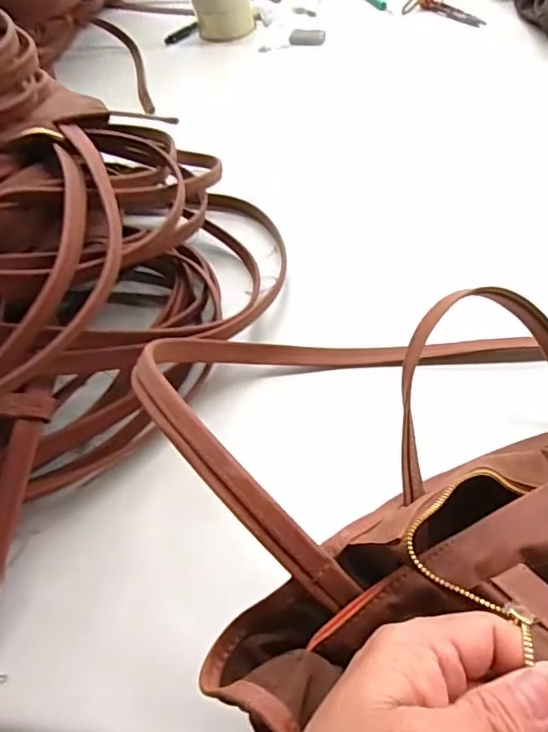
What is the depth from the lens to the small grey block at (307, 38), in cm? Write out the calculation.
Edge pixels: (288, 37), (325, 38)
Physical size across the line of sight ≈ 5.9 cm
Size in pixels = sqrt((325 - 288)^2 + (38 - 37)^2) = 37 px
Focal length ≈ 530 px
Depth = focal length * physical size / size in pixels = 530 * 5.9 / 37 = 84.5 cm
